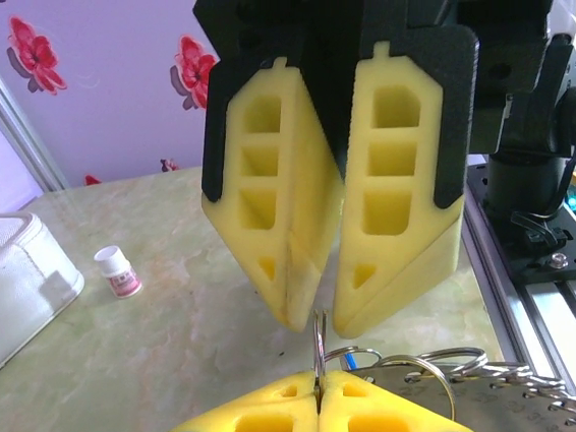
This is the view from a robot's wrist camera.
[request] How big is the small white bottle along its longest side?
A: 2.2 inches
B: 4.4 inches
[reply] A
